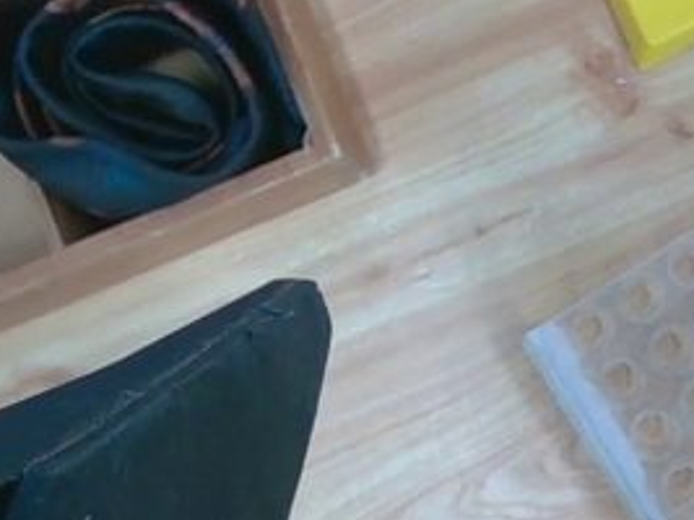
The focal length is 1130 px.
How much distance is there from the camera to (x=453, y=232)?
0.39m

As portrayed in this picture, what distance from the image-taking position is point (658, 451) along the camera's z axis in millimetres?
360

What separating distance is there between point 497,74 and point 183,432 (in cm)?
28.7

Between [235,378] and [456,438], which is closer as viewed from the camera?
[235,378]

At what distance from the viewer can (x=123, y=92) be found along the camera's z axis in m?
0.36

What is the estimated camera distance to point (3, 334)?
1.379ft

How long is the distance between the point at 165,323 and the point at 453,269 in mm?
98

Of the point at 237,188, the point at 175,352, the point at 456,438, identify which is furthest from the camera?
the point at 456,438

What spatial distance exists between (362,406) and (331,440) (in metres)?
0.01

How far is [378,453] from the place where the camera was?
1.273 feet

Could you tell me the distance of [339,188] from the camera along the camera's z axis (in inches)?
15.30

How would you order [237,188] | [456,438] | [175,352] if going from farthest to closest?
[456,438] > [237,188] > [175,352]

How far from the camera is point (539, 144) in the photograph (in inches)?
14.91

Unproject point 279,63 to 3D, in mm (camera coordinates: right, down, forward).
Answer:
(-18, -58, 343)

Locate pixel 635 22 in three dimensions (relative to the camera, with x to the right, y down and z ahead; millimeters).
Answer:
(94, -78, 359)

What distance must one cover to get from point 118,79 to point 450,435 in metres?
0.15

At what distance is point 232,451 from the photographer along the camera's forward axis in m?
0.13

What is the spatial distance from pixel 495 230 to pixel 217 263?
9.5 cm

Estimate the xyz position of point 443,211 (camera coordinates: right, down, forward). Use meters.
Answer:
(0.033, -0.016, 0.386)

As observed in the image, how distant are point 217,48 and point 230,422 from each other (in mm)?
227

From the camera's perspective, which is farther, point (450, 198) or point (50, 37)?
point (450, 198)

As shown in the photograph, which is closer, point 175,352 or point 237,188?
point 175,352

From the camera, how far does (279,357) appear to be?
140 mm
